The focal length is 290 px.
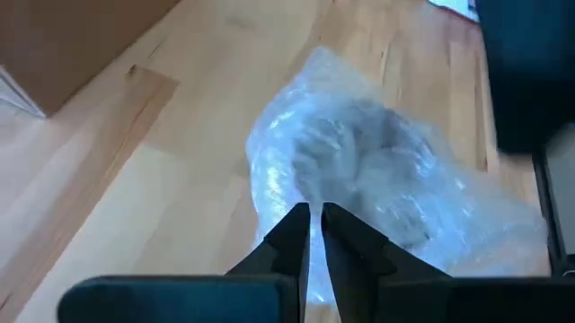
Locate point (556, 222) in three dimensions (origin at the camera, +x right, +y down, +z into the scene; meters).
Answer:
(0.278, 0.059, 0.300)

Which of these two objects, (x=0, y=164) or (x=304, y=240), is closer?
(x=304, y=240)

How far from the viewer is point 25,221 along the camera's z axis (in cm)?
19.2

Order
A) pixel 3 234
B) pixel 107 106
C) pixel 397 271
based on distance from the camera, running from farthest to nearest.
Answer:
pixel 107 106 > pixel 3 234 > pixel 397 271

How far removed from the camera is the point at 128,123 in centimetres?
24.1

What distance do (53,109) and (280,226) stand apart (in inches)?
9.47

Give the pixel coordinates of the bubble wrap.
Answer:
(377, 180)

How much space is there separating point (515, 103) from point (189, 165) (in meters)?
0.212

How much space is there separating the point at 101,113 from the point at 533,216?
0.419 meters

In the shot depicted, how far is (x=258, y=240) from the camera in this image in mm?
219

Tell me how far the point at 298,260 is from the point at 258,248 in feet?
0.035

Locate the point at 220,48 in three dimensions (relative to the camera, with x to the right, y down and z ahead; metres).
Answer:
(-0.073, -0.123, 0.303)

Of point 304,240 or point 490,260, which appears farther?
point 490,260

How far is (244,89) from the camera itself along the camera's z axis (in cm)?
28.6

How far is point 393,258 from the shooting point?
64 mm

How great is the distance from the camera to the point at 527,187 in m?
0.314

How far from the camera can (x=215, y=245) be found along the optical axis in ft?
0.701

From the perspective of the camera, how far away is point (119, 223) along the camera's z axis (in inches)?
8.06
